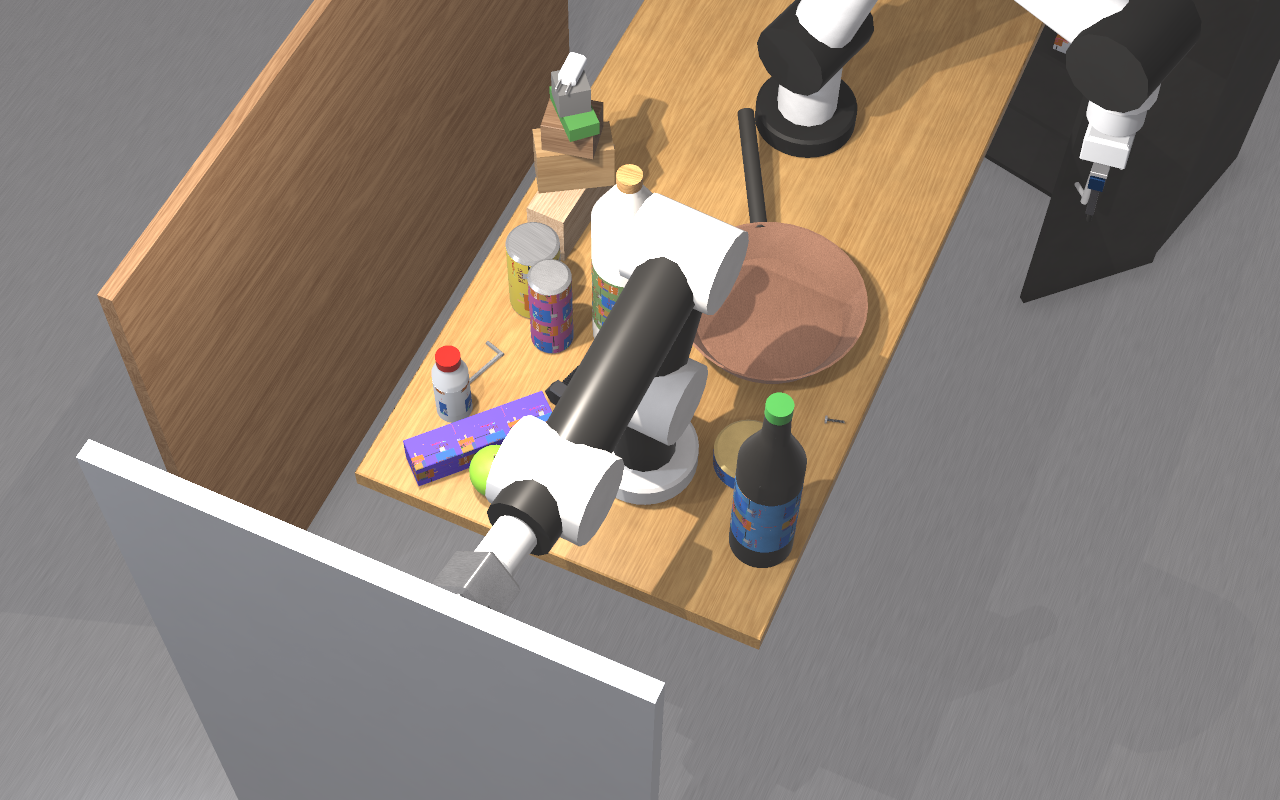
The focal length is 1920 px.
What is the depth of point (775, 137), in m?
2.537
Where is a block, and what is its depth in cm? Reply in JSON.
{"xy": [574, 167], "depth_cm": 238.1}
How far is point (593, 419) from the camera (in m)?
1.956
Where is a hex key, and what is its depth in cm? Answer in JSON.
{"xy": [490, 362], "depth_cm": 237.1}
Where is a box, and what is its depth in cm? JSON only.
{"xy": [468, 438], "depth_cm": 227.2}
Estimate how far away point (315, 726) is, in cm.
197.9
